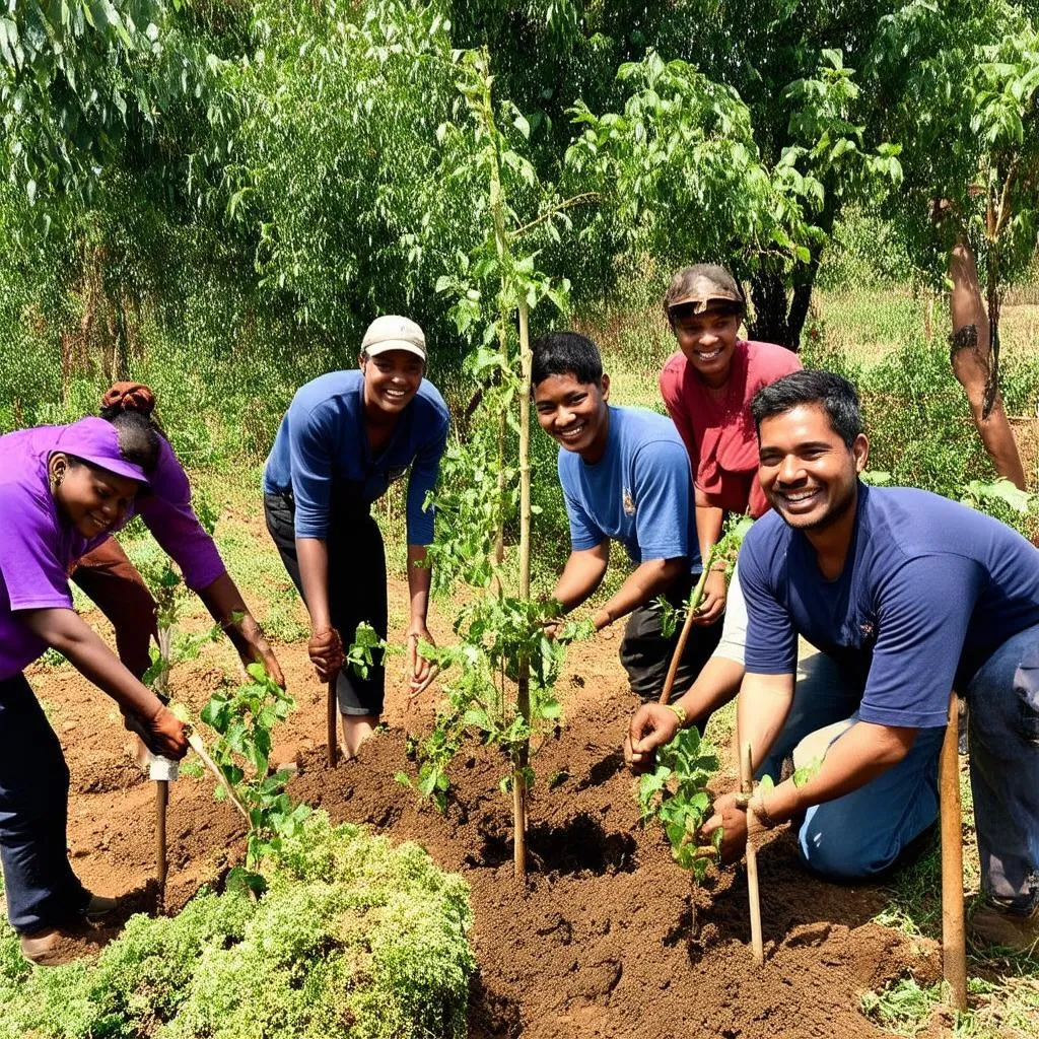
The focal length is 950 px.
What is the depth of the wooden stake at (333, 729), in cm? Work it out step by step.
Endpoints: (331, 680), (333, 768)
Physical size ≈ 34.0 cm
Apparent size = √((333 − 331)² + (768 − 680)²) = 88 px
Distance from the camera = focal length × physical size ÷ apparent size = 950 × 34.0 ÷ 88 = 367.0 cm
